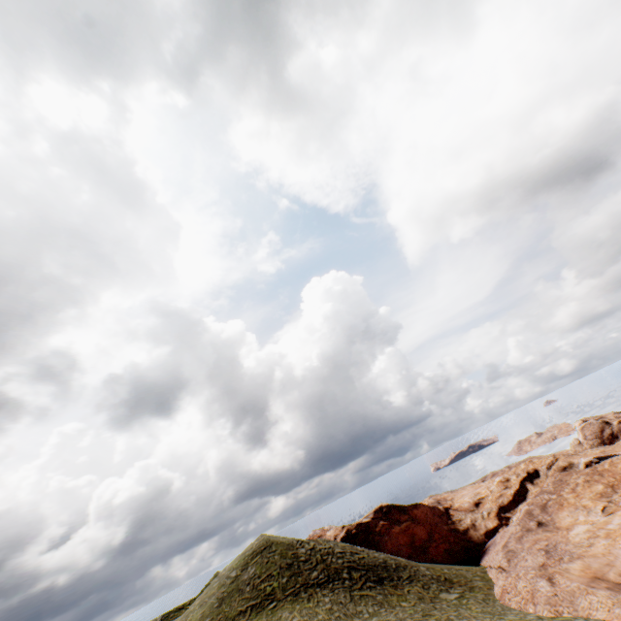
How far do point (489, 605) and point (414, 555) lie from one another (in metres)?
19.9

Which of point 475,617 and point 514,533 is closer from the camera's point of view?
point 475,617

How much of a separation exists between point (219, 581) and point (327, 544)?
1072 centimetres

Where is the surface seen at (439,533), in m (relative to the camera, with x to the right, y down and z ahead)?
(17.47, 30.26, 42.19)

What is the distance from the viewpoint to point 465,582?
2697 centimetres

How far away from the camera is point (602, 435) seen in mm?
66625

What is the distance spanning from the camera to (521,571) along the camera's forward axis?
23.8m

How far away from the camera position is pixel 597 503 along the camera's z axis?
32.4 m

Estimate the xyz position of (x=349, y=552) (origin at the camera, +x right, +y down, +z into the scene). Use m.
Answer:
(3.90, 24.00, 30.78)

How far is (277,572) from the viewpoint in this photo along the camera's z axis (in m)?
27.7

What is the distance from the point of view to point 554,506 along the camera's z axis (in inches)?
1372

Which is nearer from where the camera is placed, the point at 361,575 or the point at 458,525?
the point at 361,575

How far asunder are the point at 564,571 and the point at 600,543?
479cm

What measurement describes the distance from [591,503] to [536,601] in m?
20.1

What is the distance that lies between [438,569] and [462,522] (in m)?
23.5

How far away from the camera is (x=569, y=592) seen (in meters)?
18.8

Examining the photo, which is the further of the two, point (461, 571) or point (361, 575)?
point (461, 571)

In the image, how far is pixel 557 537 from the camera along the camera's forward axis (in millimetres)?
27344

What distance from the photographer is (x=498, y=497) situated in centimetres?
5138

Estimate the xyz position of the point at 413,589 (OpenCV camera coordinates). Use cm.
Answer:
(846, 2284, 2542)

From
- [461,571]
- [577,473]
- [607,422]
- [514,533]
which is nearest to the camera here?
[461,571]

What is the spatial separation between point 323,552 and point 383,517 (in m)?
15.6

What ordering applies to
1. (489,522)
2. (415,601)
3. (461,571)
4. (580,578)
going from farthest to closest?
(489,522) → (461,571) → (415,601) → (580,578)
